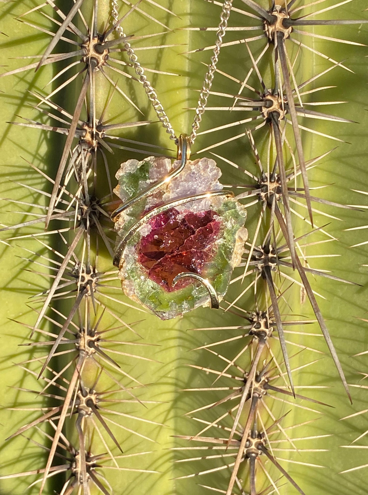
The gold wire wrap located at x=158, y=212 appears at a camera distance of 14 cm.
From where the picture was taken, the pink crystal center located at x=178, y=246 is about 14 cm away.
In camera coordinates, the point at x=257, y=248 has a depth of 14 cm.
